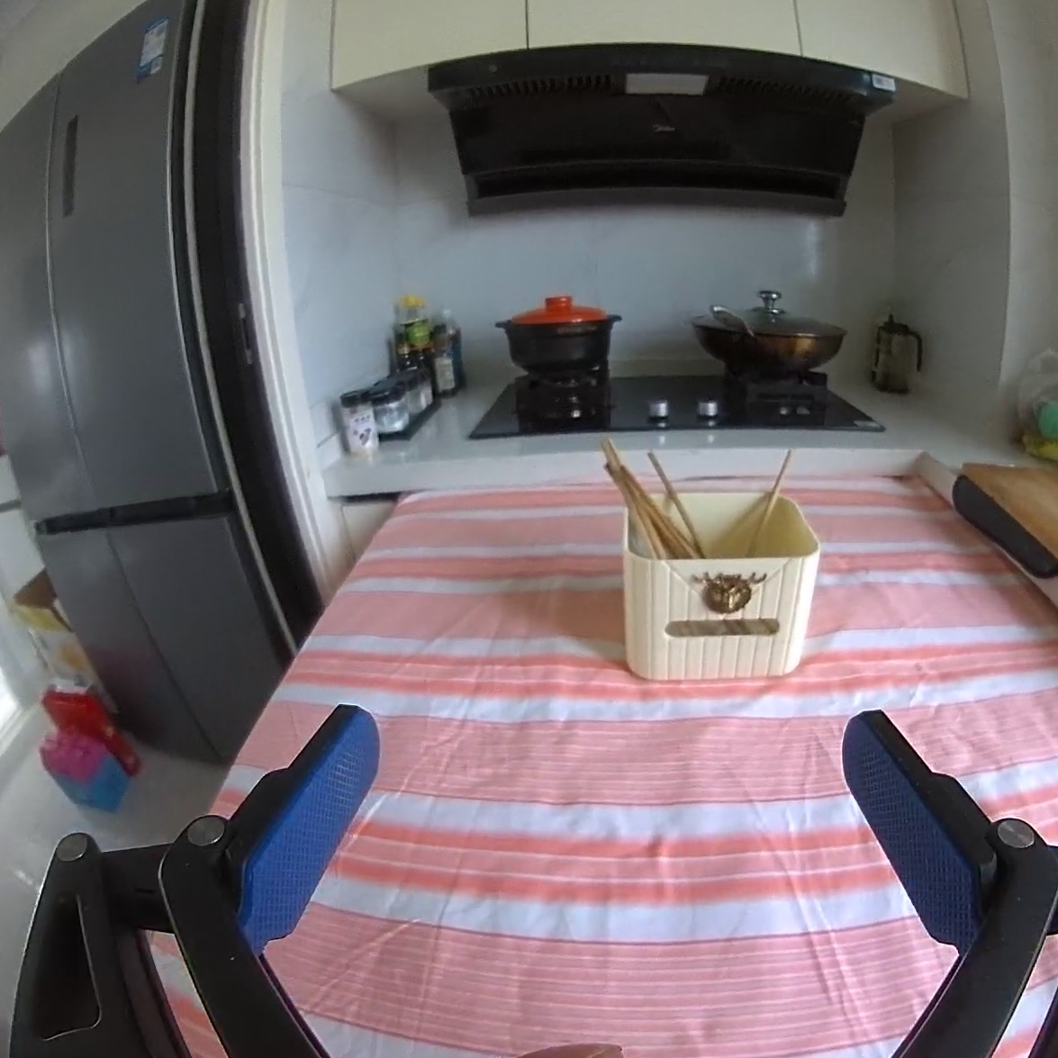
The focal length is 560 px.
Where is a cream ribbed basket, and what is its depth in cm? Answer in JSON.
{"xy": [729, 614], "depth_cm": 44.9}
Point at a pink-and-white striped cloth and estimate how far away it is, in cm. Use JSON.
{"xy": [574, 850], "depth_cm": 34.2}
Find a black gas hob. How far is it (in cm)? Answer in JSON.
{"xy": [574, 403], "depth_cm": 105.3}
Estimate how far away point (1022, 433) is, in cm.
88.9
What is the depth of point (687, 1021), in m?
0.229
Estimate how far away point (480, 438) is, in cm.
94.0
